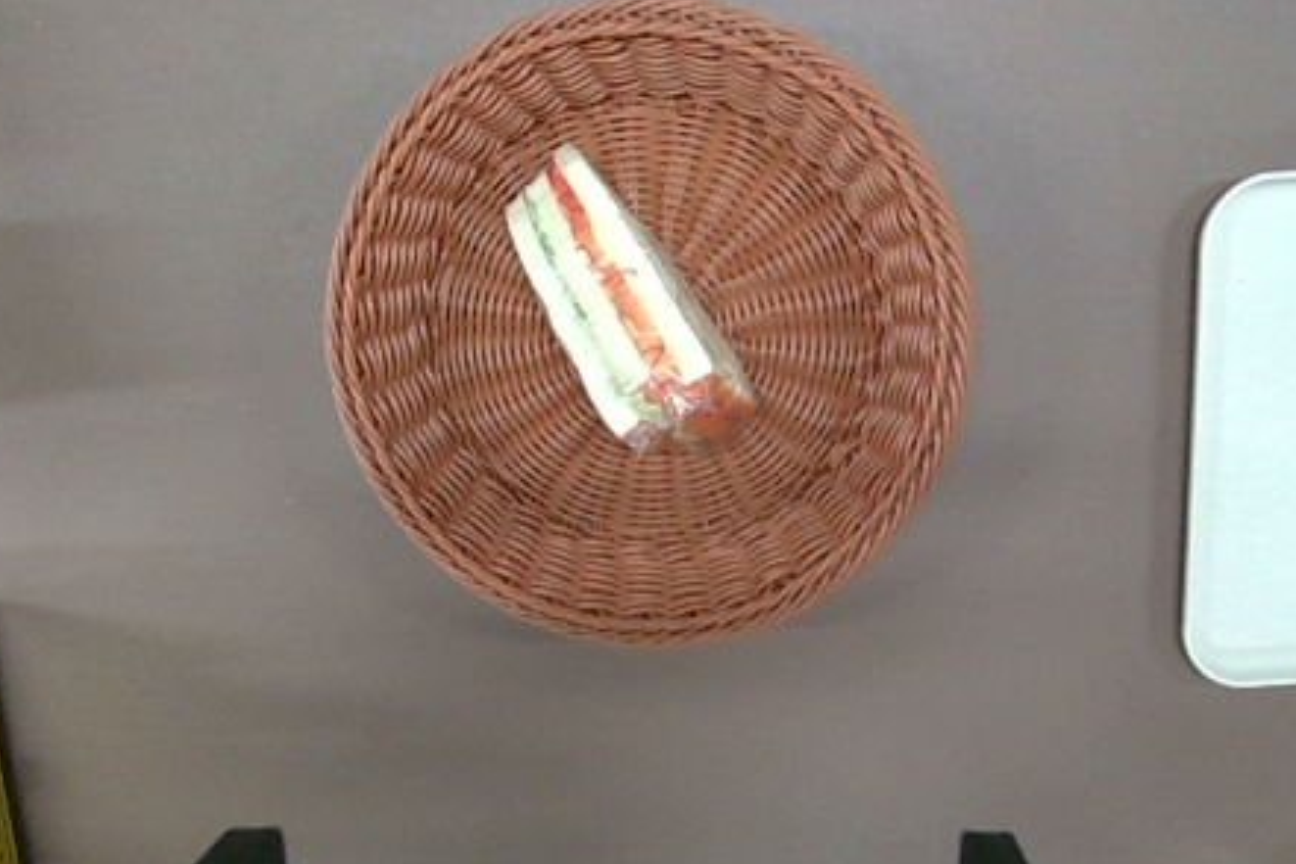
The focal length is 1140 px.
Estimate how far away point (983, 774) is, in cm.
62.8
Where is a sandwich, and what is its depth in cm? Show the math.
Location: (618, 304)
Endpoints: (563, 346), (671, 270)
Size in pixels = sqrt((671 - 563)**2 + (346 - 270)**2) = 132 px
Actual size ~ 5.5 cm
Distance = focal length * actual size / size in pixels = 1140 * 5.5 / 132 = 47.5 cm
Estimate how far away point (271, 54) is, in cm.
54.1
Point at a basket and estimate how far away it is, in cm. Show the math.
Location: (853, 354)
Endpoints: (324, 321), (971, 321)
Size in pixels = 971 - 324 = 647 px
Actual size ~ 29.3 cm
Distance = focal length * actual size / size in pixels = 1140 * 29.3 / 647 = 51.6 cm
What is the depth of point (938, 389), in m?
0.52
